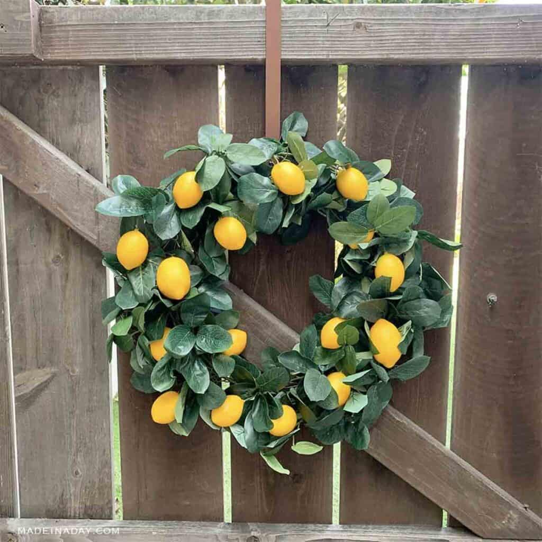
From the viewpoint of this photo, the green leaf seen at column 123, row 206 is 133.2 cm away.
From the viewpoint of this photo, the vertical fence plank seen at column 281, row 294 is 148.2 cm away.
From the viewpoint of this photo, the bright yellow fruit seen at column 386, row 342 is 133.5 cm away.
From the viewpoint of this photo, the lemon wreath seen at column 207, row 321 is 137.1 cm away.
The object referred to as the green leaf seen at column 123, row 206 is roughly 8.3 cm long.
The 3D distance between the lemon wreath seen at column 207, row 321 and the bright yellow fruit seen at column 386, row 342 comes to 27.2 cm.
